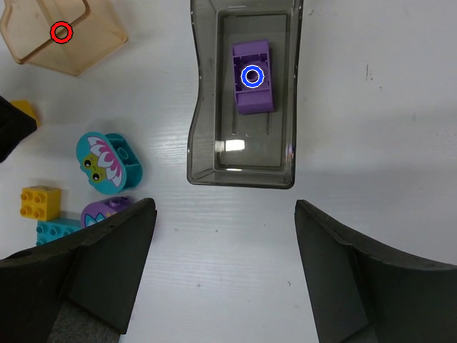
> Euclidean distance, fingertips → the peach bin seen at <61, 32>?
19.7 centimeters.
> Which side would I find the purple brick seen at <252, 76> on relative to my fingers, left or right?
Right.
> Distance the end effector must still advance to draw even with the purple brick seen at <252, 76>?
13.7 centimeters.
